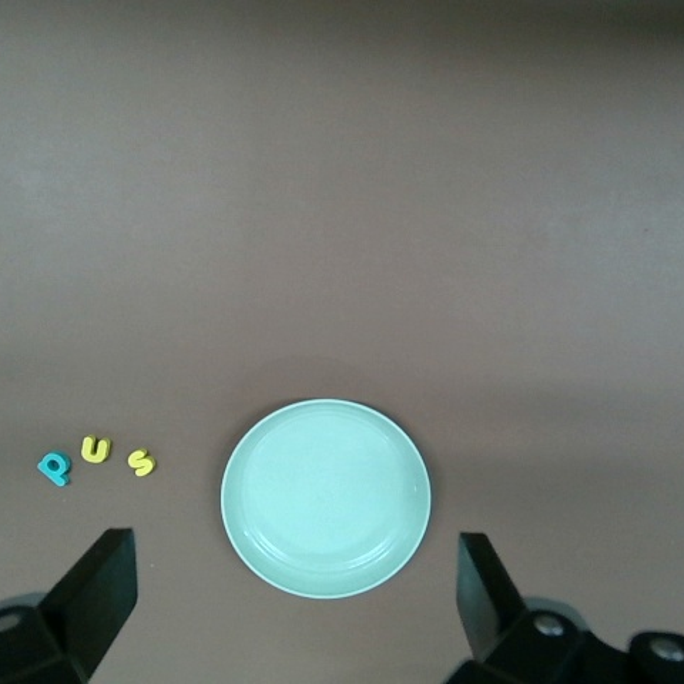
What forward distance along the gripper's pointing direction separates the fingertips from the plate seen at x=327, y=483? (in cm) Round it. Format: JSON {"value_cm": 36}
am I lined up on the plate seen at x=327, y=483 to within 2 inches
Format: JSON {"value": false}
